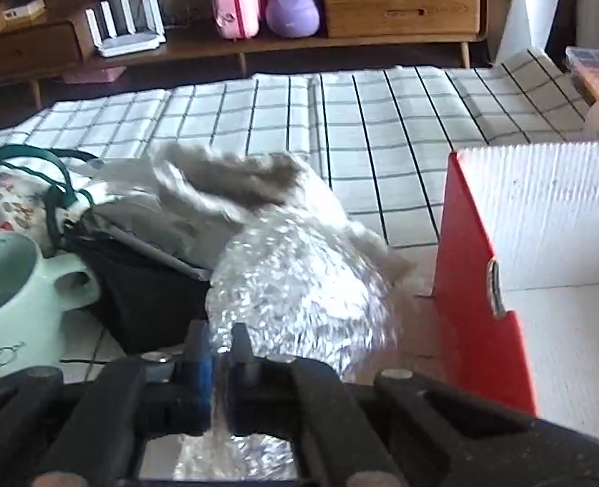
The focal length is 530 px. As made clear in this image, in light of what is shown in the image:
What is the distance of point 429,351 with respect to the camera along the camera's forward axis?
1.000 feet

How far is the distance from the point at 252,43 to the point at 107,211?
1421 millimetres

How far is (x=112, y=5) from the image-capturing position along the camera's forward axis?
1.67 metres

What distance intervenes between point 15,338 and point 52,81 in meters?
1.92

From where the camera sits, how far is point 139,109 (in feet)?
1.92

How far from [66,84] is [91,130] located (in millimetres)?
1531

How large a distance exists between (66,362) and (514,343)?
0.27 metres

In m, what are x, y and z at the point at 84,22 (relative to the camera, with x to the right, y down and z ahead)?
(-0.729, -0.766, 1.625)

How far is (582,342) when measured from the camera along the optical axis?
11.61 inches

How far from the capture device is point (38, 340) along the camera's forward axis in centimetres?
27.8

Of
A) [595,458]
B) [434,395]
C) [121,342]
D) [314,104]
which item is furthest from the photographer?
[314,104]

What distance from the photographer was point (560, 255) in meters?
0.31

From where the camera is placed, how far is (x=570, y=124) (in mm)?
478

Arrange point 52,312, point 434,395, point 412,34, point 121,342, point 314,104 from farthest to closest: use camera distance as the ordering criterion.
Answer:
point 412,34 → point 314,104 → point 121,342 → point 52,312 → point 434,395

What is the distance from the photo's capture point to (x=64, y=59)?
166.3 centimetres

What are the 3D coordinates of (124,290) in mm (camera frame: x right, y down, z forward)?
(-94, 26, 278)

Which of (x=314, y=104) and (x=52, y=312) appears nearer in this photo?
(x=52, y=312)

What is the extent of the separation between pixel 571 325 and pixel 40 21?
1.85m

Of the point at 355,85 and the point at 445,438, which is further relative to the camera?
the point at 355,85

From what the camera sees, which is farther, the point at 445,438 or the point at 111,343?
the point at 111,343

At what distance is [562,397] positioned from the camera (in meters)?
0.27

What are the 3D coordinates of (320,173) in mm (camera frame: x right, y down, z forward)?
(18, -60, 455)

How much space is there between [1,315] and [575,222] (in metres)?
0.34
